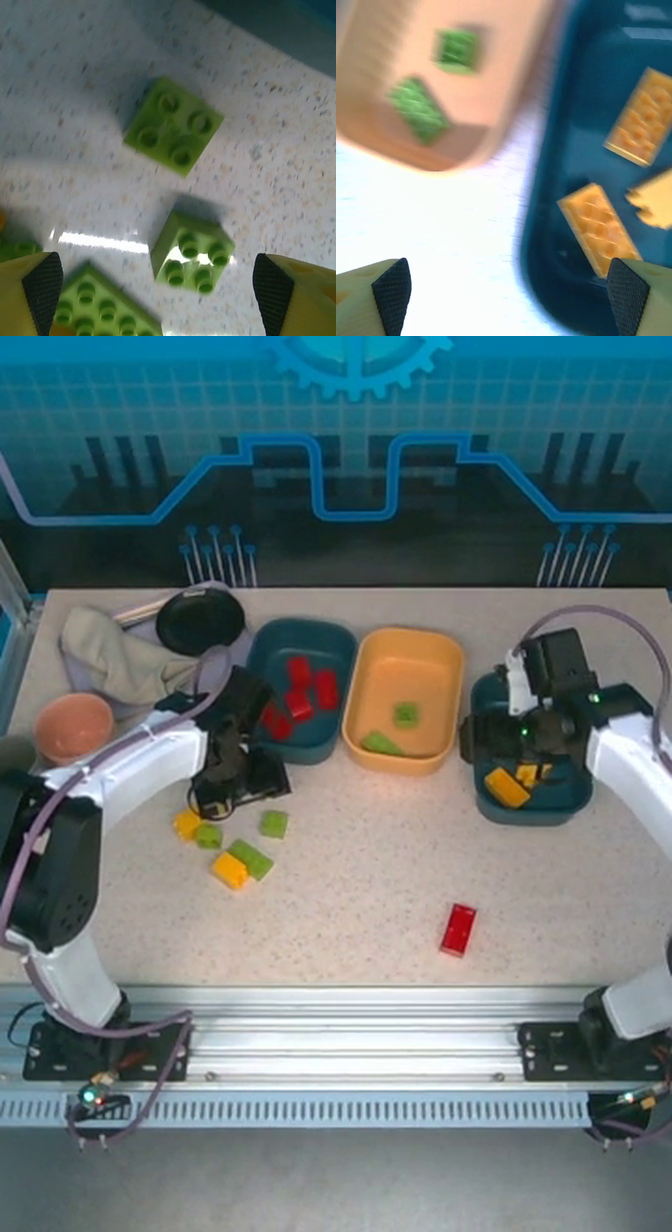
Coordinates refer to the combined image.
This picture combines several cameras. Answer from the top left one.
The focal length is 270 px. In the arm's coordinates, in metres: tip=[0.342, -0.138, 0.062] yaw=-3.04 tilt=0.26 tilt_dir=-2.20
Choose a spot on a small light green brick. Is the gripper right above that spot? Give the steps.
Small light green brick: at (194, 252)
Where the gripper would land: (141, 207)
Offset right in the picture ≈ 0.023 m
Offset up in the picture ≈ -0.014 m
Picture right, in the arm's axes = (cos(yaw), sin(yaw)) = (cos(-3.04), sin(-3.04)) = (-0.995, -0.101)
Picture up, in the arm's axes = (-sin(yaw), cos(yaw)) = (0.101, -0.995)
Move = offset right × picture right + offset up × picture up = 0.023 × (-0.995, -0.101) + (-0.014) × (0.101, -0.995) = (-0.024, 0.012) m
New position = tip + move = (0.342, -0.138) + (-0.024, 0.012) = (0.318, -0.126) m
Distance to move = √((-0.024)² + 0.012²) = 0.027 m
Lined up (within 0.02 m)? 0.027 ≥ 0.02, so no
